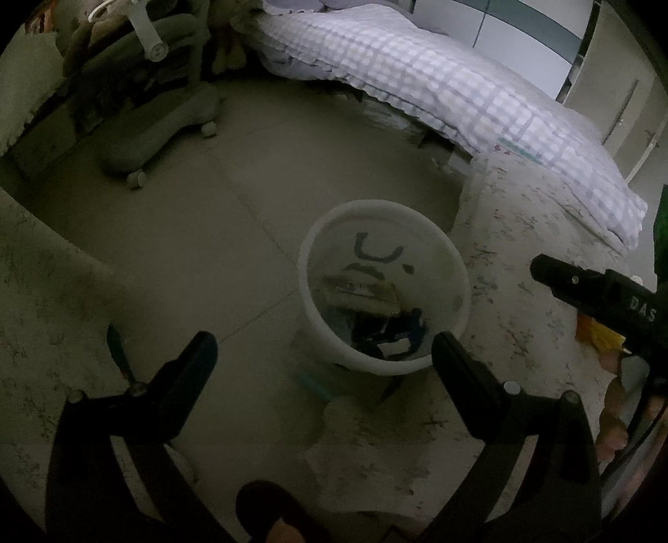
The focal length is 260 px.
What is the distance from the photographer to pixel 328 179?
717mm

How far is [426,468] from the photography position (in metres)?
0.14

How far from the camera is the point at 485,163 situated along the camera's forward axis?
14.91 inches

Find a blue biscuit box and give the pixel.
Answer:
(393,330)

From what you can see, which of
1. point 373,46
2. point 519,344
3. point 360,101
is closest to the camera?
point 519,344

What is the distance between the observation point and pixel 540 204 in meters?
0.32

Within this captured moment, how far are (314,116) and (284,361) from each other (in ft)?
2.87

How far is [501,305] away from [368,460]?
20.7cm

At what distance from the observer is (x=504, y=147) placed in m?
0.41

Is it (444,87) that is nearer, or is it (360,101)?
(444,87)

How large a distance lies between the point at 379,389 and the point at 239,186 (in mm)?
601

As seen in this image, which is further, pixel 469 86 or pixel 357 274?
pixel 469 86

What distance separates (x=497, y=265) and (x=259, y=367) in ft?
1.41

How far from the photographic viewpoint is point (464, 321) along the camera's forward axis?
0.717ft

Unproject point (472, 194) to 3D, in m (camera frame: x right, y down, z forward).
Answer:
(0.251, -0.116, 0.371)

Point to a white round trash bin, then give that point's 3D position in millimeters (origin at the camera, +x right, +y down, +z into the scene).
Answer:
(457, 288), at (144, 27, 250)

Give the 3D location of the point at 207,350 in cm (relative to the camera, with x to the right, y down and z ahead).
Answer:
(-4.8, 3.6, 9.4)

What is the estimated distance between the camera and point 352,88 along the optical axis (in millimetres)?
929

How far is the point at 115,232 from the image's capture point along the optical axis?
545 millimetres
